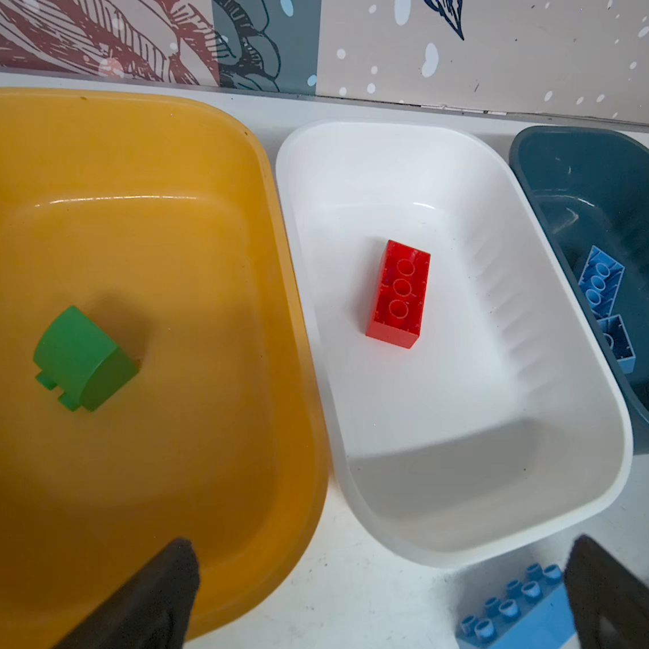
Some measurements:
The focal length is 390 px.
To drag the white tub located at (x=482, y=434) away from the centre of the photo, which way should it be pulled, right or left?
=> right
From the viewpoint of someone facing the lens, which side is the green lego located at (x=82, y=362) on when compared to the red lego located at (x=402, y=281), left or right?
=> right
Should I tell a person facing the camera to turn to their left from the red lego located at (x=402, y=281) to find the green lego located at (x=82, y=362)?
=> no
